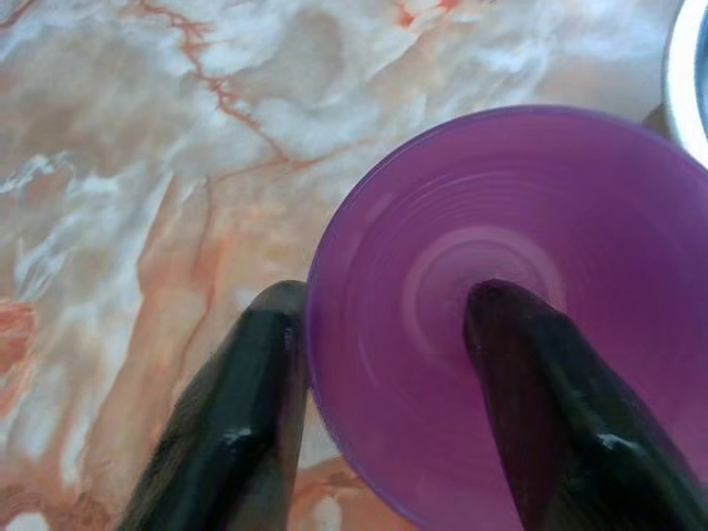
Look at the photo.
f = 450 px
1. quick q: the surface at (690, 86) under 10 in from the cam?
yes
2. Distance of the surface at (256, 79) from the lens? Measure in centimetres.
24.7 cm or so.
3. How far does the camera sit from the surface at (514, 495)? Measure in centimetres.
7.5 cm from the camera.
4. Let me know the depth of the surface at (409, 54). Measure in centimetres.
The surface at (409, 54) sits about 21.7 cm away.
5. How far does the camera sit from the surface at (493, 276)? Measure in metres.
I'd estimate 0.124 m.
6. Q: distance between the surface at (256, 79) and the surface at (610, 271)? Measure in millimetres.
208 mm
